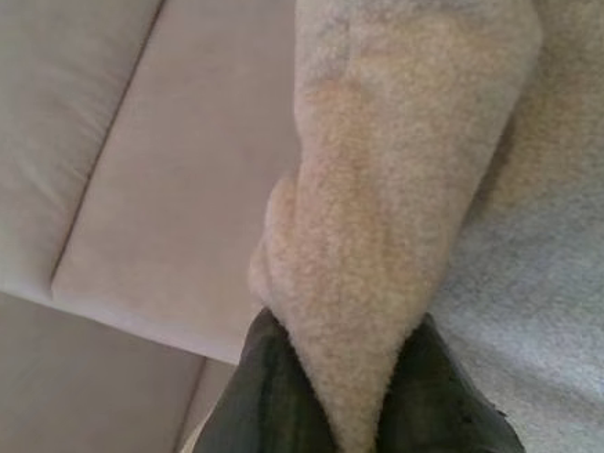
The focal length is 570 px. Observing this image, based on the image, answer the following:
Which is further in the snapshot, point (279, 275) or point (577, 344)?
point (577, 344)

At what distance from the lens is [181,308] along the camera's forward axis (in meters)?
0.62

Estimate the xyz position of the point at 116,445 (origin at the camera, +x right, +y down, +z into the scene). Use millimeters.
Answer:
(-300, 356, 889)

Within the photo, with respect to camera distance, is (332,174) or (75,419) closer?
(332,174)

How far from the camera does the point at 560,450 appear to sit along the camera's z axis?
4.10 inches

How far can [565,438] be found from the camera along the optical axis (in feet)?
0.34

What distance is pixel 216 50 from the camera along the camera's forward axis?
0.66 m

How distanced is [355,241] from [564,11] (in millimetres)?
55

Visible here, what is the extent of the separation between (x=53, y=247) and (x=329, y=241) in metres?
0.60

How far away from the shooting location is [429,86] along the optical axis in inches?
2.91

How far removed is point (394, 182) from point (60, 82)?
0.62 m

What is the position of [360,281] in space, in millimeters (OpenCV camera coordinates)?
(7, 6, 66)

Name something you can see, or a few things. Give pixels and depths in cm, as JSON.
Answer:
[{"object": "soft beige fluffy pillow", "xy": [409, 189], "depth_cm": 6.9}]

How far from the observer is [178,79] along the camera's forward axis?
648 mm

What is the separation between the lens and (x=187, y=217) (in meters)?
0.63

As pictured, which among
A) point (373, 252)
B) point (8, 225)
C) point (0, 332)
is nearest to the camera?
point (373, 252)

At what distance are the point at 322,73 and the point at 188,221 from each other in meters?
0.56

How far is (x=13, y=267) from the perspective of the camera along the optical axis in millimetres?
587
